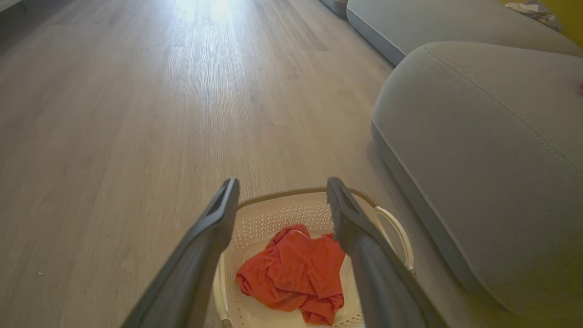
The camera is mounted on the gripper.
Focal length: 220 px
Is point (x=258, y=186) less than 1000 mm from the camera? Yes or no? yes
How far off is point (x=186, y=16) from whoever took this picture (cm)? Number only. 130.5
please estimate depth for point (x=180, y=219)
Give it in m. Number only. 0.505
